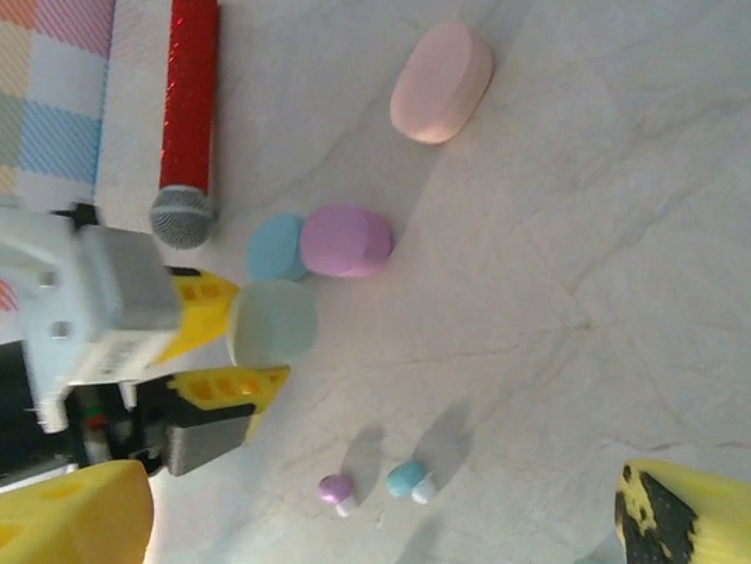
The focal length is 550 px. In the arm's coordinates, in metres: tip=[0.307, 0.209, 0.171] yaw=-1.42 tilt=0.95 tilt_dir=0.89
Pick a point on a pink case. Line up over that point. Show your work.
Pink case: at (441, 81)
Going straight down, the gripper lands at: (669, 429)
Gap right in the image: about -0.078 m
Gap up in the image: about 0.164 m
Image right, in the arm's axes = (cos(yaw), sin(yaw)) = (cos(-1.42), sin(-1.42)) = (0.150, -0.989)
Image up, in the arm's axes = (-sin(yaw), cos(yaw)) = (0.989, 0.150)
Move = gap right * image right + gap up * image up = -0.078 * (0.150, -0.989) + 0.164 * (0.989, 0.150) = (0.150, 0.102) m
Goal = tip + move = (0.307, 0.209) + (0.150, 0.102) = (0.457, 0.311) m
Length of the move = sqrt(0.150^2 + 0.102^2) = 0.181 m
Lined up to begin with (within 0.02 m)? 0.181 >= 0.02, so no
